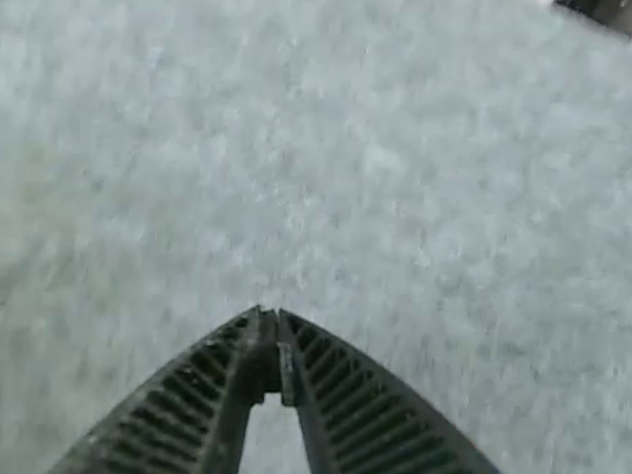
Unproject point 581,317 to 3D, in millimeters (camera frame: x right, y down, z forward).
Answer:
(105, 32, 243)

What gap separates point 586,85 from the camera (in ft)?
0.93

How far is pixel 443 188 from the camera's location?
0.814 feet

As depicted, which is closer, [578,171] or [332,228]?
[332,228]

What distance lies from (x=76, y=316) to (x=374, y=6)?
0.18 meters

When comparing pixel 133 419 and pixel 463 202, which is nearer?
pixel 133 419

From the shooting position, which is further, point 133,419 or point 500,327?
point 500,327

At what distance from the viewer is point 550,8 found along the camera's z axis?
0.963 ft

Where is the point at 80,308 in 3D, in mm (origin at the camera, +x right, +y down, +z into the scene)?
(-77, 23, 201)

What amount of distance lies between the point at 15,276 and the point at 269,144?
10.0 centimetres

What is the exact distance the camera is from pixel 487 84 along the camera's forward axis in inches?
10.64

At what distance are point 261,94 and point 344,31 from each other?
4.9cm

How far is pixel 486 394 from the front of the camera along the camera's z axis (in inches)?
8.80

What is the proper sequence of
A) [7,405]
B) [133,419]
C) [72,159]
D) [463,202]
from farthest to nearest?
[463,202], [72,159], [7,405], [133,419]

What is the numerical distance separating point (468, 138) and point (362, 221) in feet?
0.21

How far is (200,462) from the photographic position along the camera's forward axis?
90 millimetres

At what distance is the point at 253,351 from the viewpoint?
12.0 cm

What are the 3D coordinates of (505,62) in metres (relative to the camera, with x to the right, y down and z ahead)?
(0.085, -0.078, 0.276)

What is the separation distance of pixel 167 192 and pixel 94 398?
7.4cm

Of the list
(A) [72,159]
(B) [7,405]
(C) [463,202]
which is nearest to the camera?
(B) [7,405]

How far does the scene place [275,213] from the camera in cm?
22.8

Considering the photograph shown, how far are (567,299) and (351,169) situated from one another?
100mm

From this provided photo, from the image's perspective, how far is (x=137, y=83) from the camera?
9.10 inches
